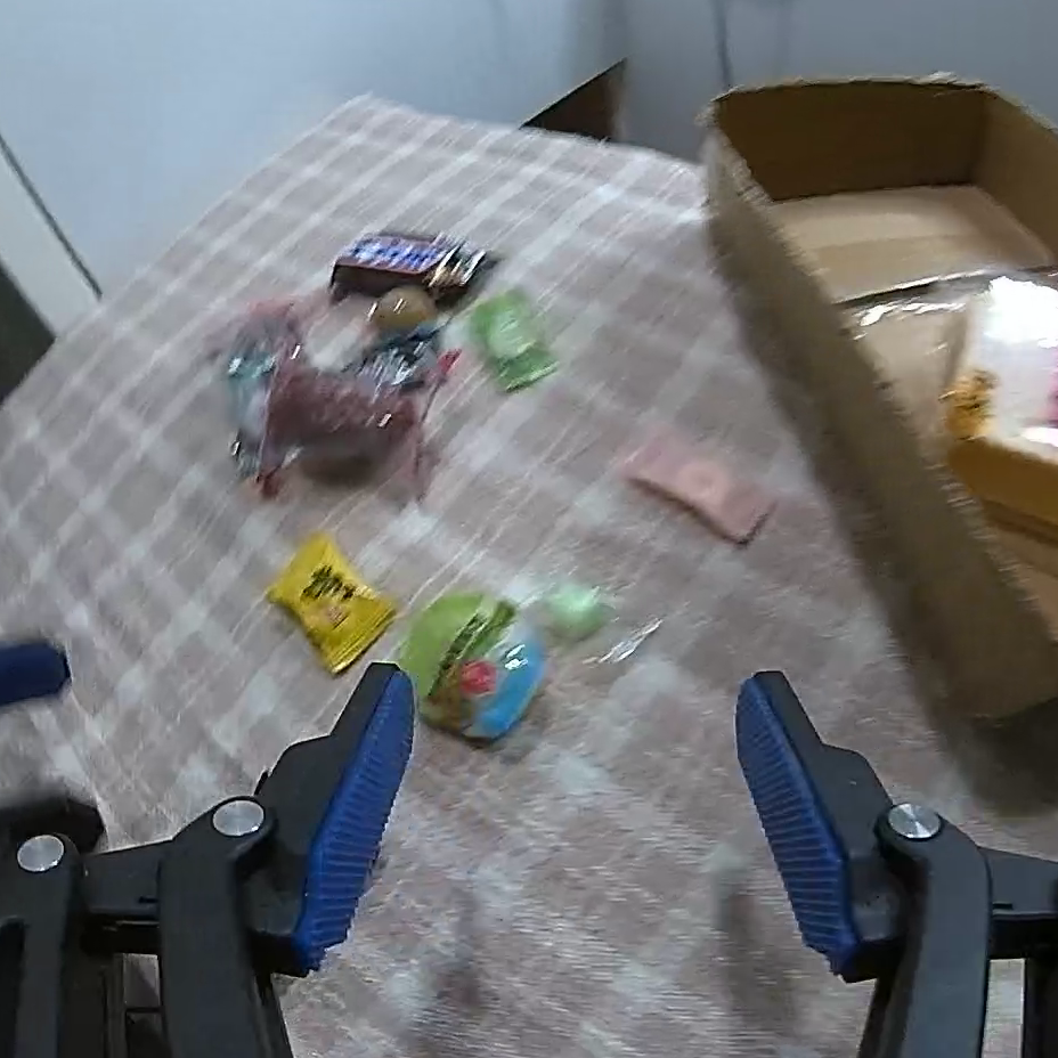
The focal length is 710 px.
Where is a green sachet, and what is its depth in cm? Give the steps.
Location: (514, 338)
Opposite edges: (476, 354), (542, 327)
Size in pixels = sqrt((542 - 476)^2 + (354 - 327)^2) = 71 px
Actual size ≈ 2.8 cm
Distance from the camera = focal length * actual size / size in pixels = 710 * 2.8 / 71 = 28.0 cm
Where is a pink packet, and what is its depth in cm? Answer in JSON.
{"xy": [694, 485], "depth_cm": 22.6}
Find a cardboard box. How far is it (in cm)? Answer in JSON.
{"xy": [860, 423], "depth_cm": 19.7}
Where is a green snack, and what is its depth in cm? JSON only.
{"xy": [480, 662], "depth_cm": 18.4}
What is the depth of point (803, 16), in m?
0.538
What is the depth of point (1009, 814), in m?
0.157
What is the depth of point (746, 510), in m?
0.220
